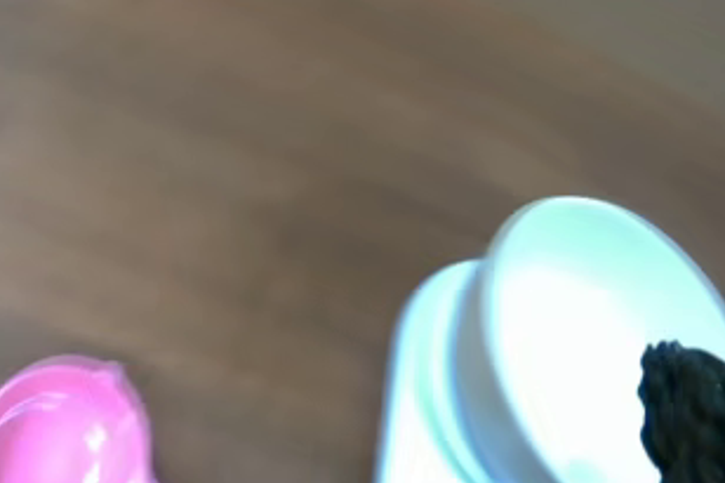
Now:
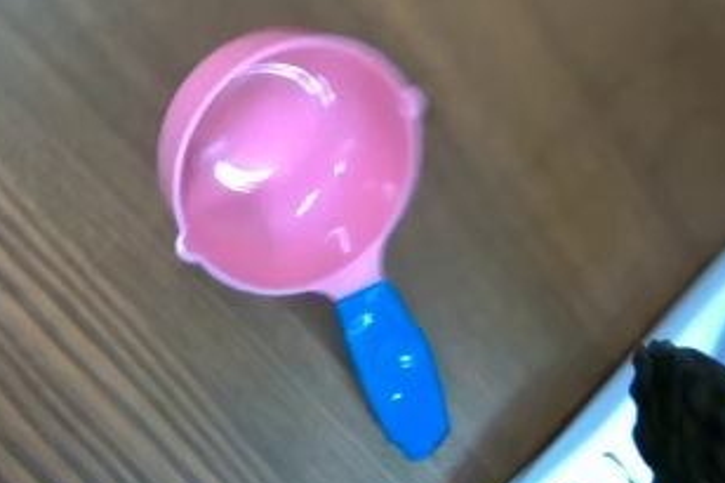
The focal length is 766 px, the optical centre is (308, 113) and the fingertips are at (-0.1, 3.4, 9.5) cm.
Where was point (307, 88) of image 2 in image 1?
[44, 404]
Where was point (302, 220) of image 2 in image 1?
out of view
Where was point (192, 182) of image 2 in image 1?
out of view
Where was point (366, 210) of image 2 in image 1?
[127, 453]
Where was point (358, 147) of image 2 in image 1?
[102, 418]
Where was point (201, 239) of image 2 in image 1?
out of view
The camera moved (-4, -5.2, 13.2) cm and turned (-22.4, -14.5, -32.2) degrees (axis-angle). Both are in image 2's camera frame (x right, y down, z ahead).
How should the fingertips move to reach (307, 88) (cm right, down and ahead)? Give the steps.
Same point in image 1: (44, 404)
Lens distortion: small
Without the rotation = (44, 404) rotated by (22.4, 14.5, 32.2) degrees = (223, -18)
Parallax in y = -18 − 88 = -106 px
Pixels from centre = -18 − 113 = -131 px
Depth = (focal length × move down − pixels from centre × move ahead) / parallax = (766 × (-5.2) − (-131) × 13.2) / (-106) = (-3983.2 − (-1729.2)) / (-106) = -2254 / (-106) = 21.3 cm
Right of the camera = (x − centre x) × depth / focal length = (307 − 308) × 21.3 / 766 = 0.0 cm
Down from the camera = (y − centre y) × depth / focal length = (88 − 113) × 21.3 / 766 = -0.7 cm
Offset = (right, down, depth) − fingertips = (0.0, -0.7, 21.3) − (-0.1, 3.4, 9.5) = (0.1, -4.1, 11.8) cm
Is that point where the fingertips would close? no
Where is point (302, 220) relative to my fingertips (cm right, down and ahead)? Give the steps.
Same point in image 1: out of view, so can't triangulate
Depth ≈ 23.0 cm
Right of the camera = (x − centre x) × depth / focal length = (302 − 308) × 23.0 / 766 = -0.2 cm
Down from the camera = (y − centre y) × depth / focal length = (220 − 113) × 23.0 / 766 = 3.2 cm
Offset = (right, down, depth) − fingertips = (-0.2, 3.2, 23.0) − (-0.1, 3.4, 9.5) = (-0.1, -0.2, 13.5) cm
Is that point where the fingertips would close? no
